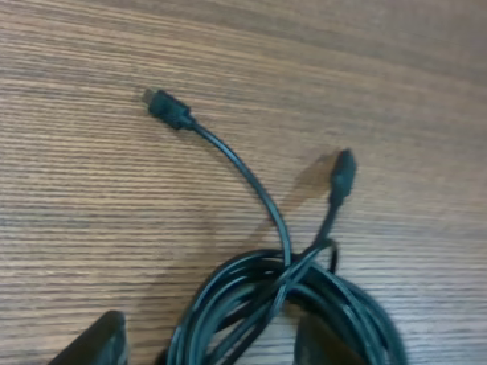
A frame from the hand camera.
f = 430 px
In the gripper's forward direction, the gap from the tips to the smaller connector at (167, 107) measures 103 millimeters.
Looking through the wrist camera, the vertical separation between the gripper's forward line and the smaller connector at (167, 107) is 22 millimeters up.
Seen from the wrist camera, the smaller connector at (167, 107) is offset from the fingertips by 20 millimeters to the left.
